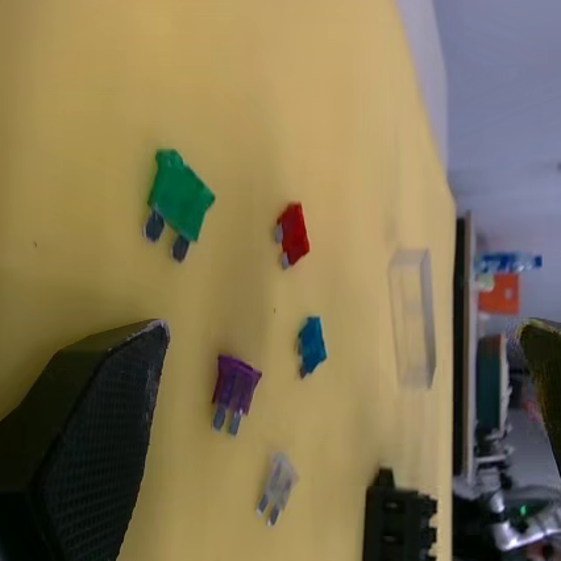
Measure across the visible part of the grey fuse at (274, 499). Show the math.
Real size ≈ 2.3 cm
Endpoints: (268, 524), (287, 457)
Apparent size = √((287 - 268)² + (524 - 457)²) = 70 px
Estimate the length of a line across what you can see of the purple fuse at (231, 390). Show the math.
Real size ≈ 1.9 cm
Endpoints: (219, 429), (241, 360)
Apparent size = √((241 - 219)² + (429 - 360)²) = 72 px
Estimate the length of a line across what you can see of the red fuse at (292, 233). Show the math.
Real size ≈ 2.0 cm
Endpoints: (287, 205), (297, 259)
Apparent size = √((297 - 287)² + (259 - 205)²) = 55 px
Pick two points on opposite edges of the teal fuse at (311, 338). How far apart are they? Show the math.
Real size ≈ 2.1 cm
Endpoints: (310, 316), (314, 370)
Apparent size = √((314 - 310)² + (370 - 316)²) = 54 px
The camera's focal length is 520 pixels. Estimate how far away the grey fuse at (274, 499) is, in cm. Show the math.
Distance from the camera = focal length · real size / apparent size = 520 · 2.3 / 70 = 17.1 cm
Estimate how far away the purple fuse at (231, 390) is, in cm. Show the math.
Distance from the camera = focal length · real size / apparent size = 520 · 1.9 / 72 = 13.7 cm
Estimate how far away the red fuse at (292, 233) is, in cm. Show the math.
Distance from the camera = focal length · real size / apparent size = 520 · 2.0 / 55 = 18.9 cm
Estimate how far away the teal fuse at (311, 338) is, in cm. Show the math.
Distance from the camera = focal length · real size / apparent size = 520 · 2.1 / 54 = 20.2 cm
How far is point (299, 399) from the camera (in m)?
0.193
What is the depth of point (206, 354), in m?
0.131
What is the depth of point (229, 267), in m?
0.144
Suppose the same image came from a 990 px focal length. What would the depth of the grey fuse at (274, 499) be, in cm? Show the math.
Distance from the camera = focal length · real size / apparent size = 990 · 2.3 / 70 = 32.5 cm
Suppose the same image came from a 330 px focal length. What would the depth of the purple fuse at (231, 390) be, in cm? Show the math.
Distance from the camera = focal length · real size / apparent size = 330 · 1.9 / 72 = 8.7 cm
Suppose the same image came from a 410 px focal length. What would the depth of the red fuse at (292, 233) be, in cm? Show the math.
Distance from the camera = focal length · real size / apparent size = 410 · 2.0 / 55 = 14.9 cm
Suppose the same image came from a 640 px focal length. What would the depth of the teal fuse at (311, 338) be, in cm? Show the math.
Distance from the camera = focal length · real size / apparent size = 640 · 2.1 / 54 = 24.9 cm
